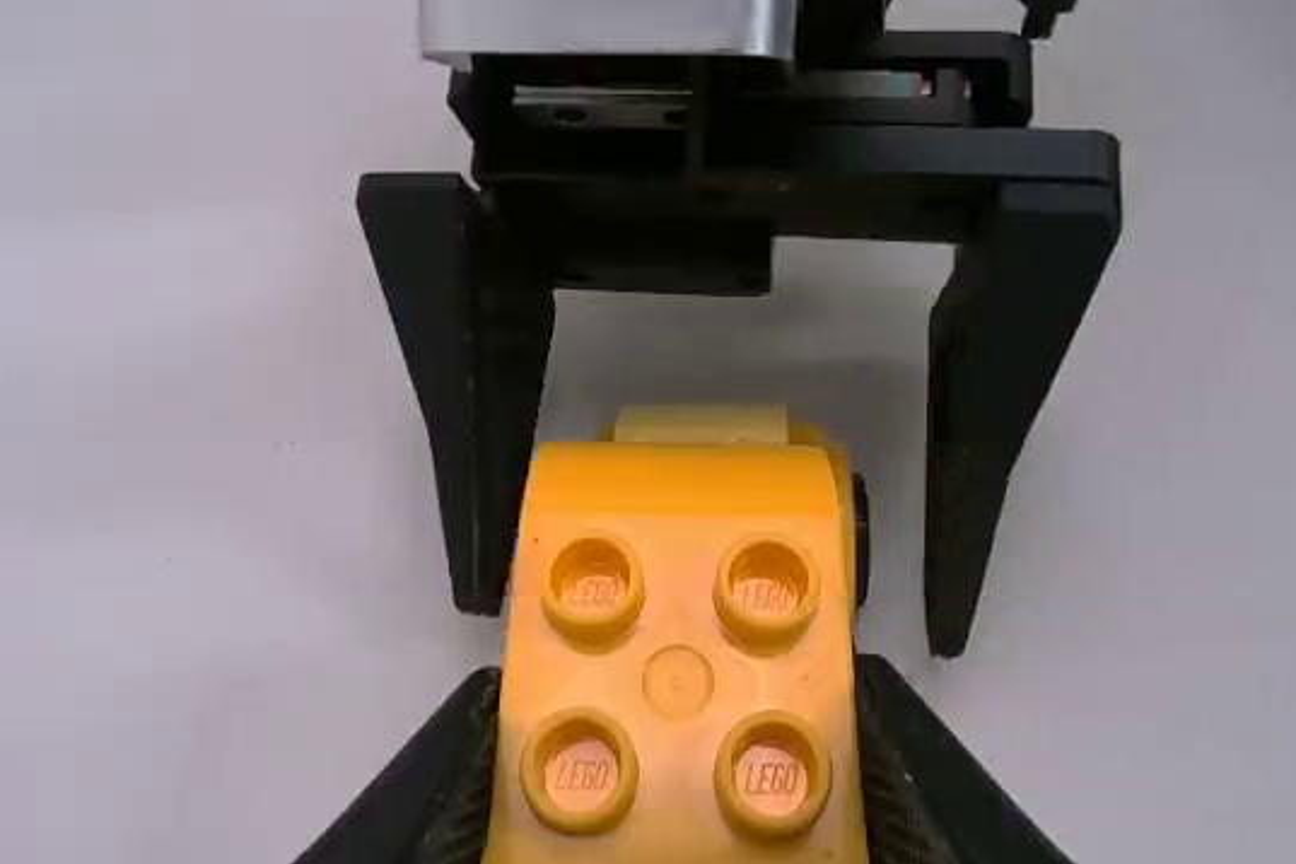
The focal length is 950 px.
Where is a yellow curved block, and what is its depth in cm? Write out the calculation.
Position in the image: (679, 797)
Edges: (505, 675), (850, 675)
Apparent span = 850 - 505 = 345 px
Real span ≈ 3.1 cm
Distance from the camera = focal length * real span / apparent span = 950 * 3.1 / 345 = 8.5 cm
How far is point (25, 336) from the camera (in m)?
0.258
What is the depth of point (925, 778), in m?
0.069
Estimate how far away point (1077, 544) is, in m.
0.197
